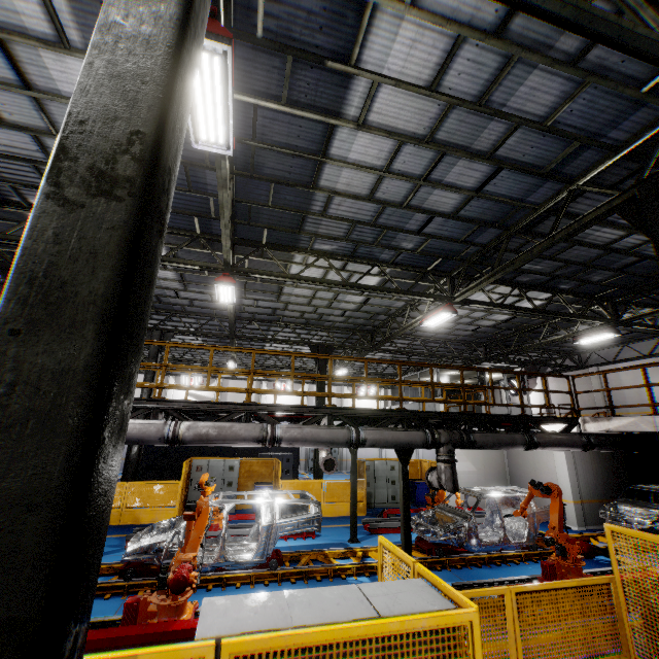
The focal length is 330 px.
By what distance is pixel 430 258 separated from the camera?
434 inches

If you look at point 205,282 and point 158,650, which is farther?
point 205,282

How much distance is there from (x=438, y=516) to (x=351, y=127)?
11.5 m

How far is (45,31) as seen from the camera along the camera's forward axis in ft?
16.1

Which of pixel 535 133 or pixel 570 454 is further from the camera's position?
pixel 570 454

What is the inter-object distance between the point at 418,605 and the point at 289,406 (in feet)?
18.4

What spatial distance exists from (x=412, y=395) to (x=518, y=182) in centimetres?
2965

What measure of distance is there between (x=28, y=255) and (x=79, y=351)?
47cm

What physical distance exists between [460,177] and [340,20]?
162 inches

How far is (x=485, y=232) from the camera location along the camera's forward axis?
9.49 m

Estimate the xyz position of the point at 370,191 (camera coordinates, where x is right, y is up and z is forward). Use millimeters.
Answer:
(987, 3359, 7992)

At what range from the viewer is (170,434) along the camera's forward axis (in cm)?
678

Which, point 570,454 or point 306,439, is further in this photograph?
point 570,454

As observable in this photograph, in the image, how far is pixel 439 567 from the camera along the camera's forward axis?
9.12 m

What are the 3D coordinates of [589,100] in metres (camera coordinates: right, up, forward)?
(4.51, 3.97, 5.71)

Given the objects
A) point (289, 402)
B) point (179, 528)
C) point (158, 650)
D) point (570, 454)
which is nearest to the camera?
point (158, 650)

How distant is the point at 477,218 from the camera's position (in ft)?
29.2

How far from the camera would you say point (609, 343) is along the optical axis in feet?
66.4

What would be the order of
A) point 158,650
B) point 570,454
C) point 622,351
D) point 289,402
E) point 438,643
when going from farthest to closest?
1. point 289,402
2. point 622,351
3. point 570,454
4. point 438,643
5. point 158,650

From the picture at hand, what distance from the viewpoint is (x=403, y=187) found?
25.8ft

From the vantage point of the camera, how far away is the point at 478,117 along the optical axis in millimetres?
6082

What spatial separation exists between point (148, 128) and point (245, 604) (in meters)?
3.46

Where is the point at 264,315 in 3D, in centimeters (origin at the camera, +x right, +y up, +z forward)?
(-335, 71, 1689)
